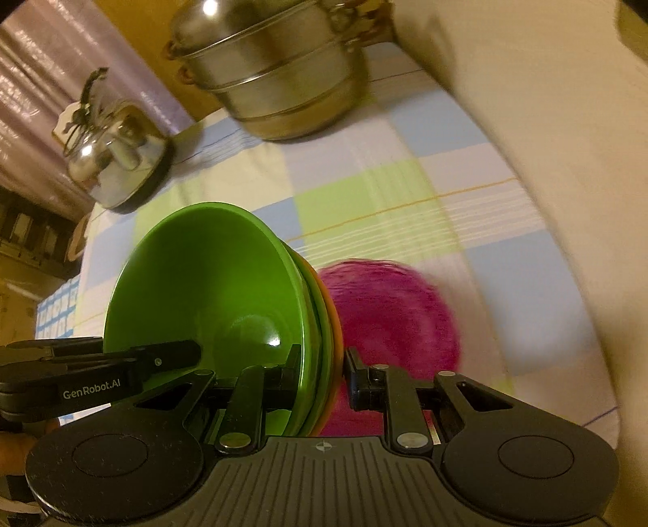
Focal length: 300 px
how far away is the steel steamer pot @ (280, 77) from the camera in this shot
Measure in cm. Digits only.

32.8

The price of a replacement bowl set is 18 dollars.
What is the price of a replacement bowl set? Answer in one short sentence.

A replacement bowl set costs 18 dollars.

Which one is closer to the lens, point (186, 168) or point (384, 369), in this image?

point (384, 369)

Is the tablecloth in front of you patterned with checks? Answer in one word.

Yes

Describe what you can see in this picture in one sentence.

Black gripper jaws are at a stack of green and orange bowls above a table with a checked cloth, with a pink dish, a metal kettle and a stacked steel pot also in view.

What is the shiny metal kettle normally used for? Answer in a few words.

Boiling water

